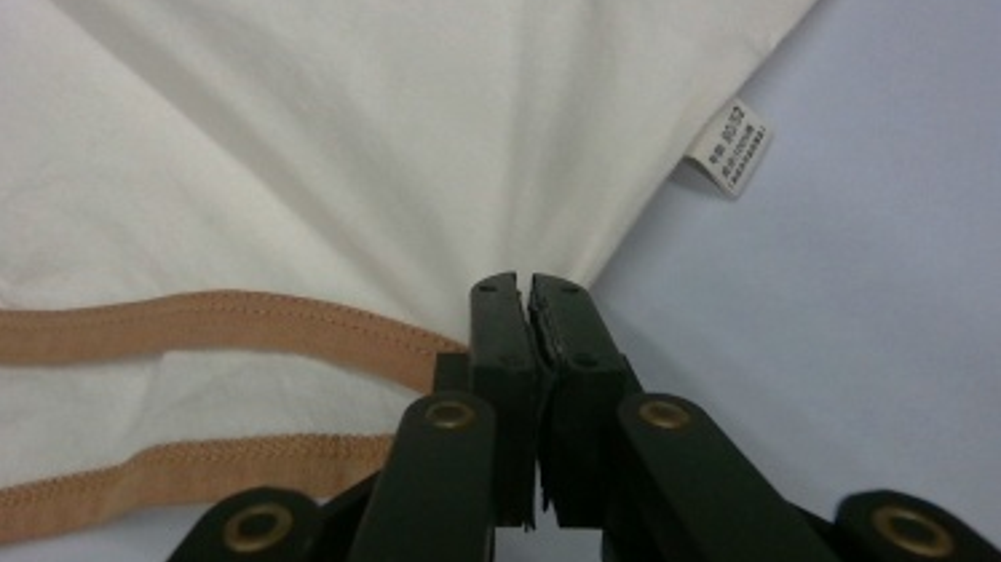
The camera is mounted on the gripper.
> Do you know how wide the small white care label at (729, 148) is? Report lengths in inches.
About 0.6 in across.
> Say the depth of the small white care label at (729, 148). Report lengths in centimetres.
It's about 13.6 cm away.
